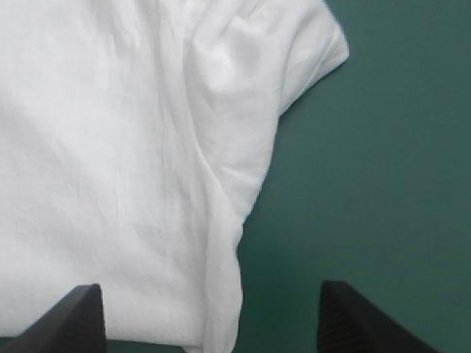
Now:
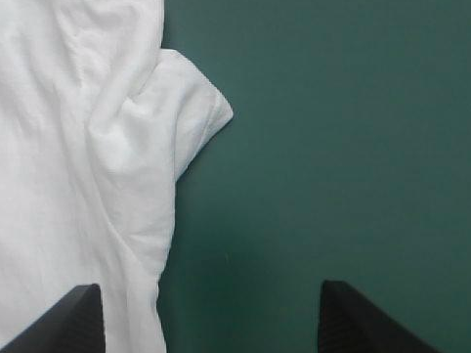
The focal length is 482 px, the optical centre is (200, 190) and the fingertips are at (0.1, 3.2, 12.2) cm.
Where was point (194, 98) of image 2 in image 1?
[312, 25]
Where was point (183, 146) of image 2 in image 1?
[291, 78]
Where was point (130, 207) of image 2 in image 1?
[226, 136]
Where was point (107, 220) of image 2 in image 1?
[197, 149]
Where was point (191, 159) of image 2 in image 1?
[295, 98]
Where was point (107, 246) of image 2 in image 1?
[192, 179]
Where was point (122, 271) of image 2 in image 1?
[207, 206]
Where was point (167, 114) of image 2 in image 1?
[283, 34]
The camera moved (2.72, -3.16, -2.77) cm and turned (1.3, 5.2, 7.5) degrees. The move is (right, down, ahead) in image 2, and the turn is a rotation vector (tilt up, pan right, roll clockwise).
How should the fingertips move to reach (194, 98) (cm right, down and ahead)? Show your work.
In image 1: (312, 25)
Lens distortion: small
Corrected for the turn = (312, 25) rotated by (-1.3, -5.2, -7.5) degrees = (245, 29)
Parallax in y = 29 − 98 = -69 px
Pixels from centre = 29 − 190 = -161 px
Depth = (focal length × move down − pixels from centre × move ahead) ÷ parallax = (482 × (-3.16) − (-161) × (-2.77)) ÷ (-69) = (-1523.12 − 445.97) ÷ (-69) = -1969.09 ÷ (-69) = 28.5 cm
Right of the camera = (x − centre x) × depth ÷ focal length = (194 − 200) × 28.5 ÷ 482 = -0.4 cm
Down from the camera = (y − centre y) × depth ÷ focal length = (98 − 190) × 28.5 ÷ 482 = -5.4 cm
Offset = (right, down, depth) − fingertips = (-0.4, -5.4, 28.5) − (0.1, 3.2, 12.2) = (-0.5, -8.6, 16.3) cm
Between the fingers? no
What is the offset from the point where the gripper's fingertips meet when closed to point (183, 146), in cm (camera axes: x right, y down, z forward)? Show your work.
In image 1: (291, 78)
Lens distortion: small
Corrected for the turn = (291, 78) rotated by (-1.3, -5.2, -7.5) degrees = (232, 83)
Parallax in y = 83 − 146 = -63 px
Pixels from centre = 83 − 190 = -107 px
Depth = (focal length × move down − pixels from centre × move ahead) ÷ parallax = (482 × (-3.16) − (-107) × (-2.77)) ÷ (-63) = (-1523.12 − 296.39) ÷ (-63) = -1819.51 ÷ (-63) = 28.9 cm
Right of the camera = (x − centre x) × depth ÷ focal length = (183 − 200) × 28.9 ÷ 482 = -1.0 cm
Down from the camera = (y − centre y) × depth ÷ focal length = (146 − 190) × 28.9 ÷ 482 = -2.6 cm
Offset = (right, down, depth) − fingertips = (-1.0, -2.6, 28.9) − (0.1, 3.2, 12.2) = (-1.1, -5.8, 16.7) cm
Between the fingers? no
